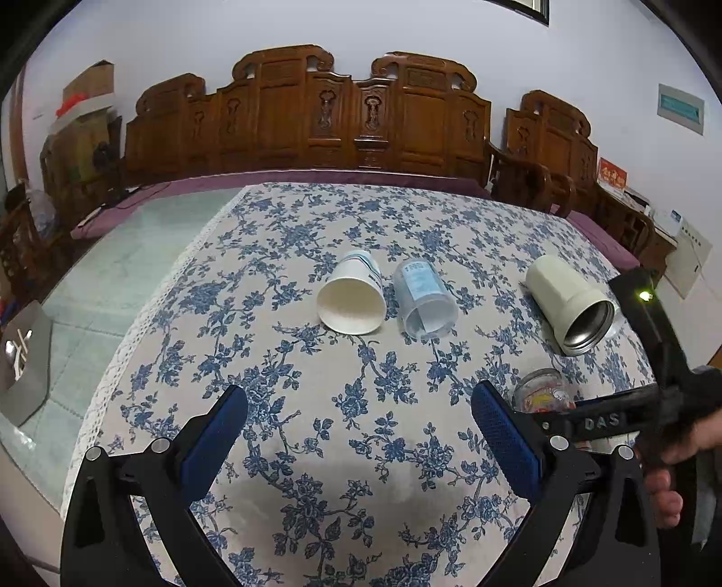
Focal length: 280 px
Give a pixel on the tabletop, and its distance along the optical axis in inches.
Answer:
(289, 452), 7.7 inches
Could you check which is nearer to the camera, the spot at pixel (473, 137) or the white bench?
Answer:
Not found.
Distance of the spot at pixel (428, 250) from camera < 7 inches? Write 1 for yes and 0 for no.
Answer:
0
Locate a cream flask with one point.
Answer:
(568, 301)
Along the viewing direction, how far away is the carved wooden bench @ (311, 117)? (Unit: inches) Number only.
Answer:
42.8
Give a pixel on a paper cup, and its distance along the optical axis in inches.
Answer:
(351, 297), 10.8 inches
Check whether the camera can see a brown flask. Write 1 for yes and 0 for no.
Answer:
0
